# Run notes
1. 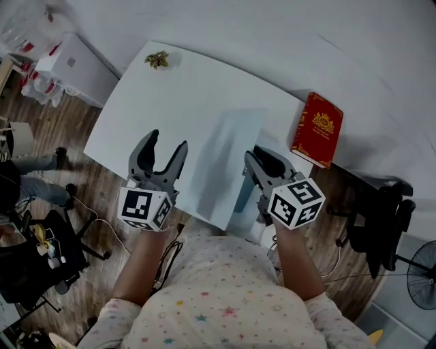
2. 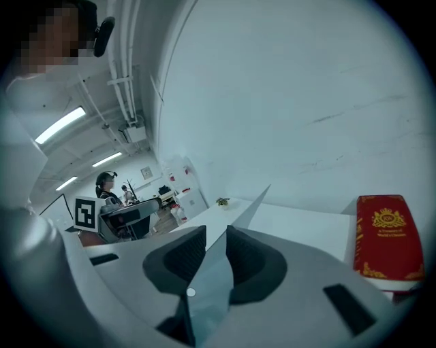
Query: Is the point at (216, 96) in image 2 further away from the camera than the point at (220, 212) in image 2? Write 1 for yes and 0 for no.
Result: 0
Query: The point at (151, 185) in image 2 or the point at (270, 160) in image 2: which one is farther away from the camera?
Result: the point at (151, 185) in image 2
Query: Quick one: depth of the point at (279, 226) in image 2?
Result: 0.330 m
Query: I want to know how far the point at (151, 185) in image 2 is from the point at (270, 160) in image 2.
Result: 5.084 m
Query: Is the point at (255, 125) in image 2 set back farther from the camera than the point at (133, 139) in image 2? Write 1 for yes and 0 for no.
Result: 0
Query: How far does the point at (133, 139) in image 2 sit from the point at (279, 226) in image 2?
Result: 3.811 m
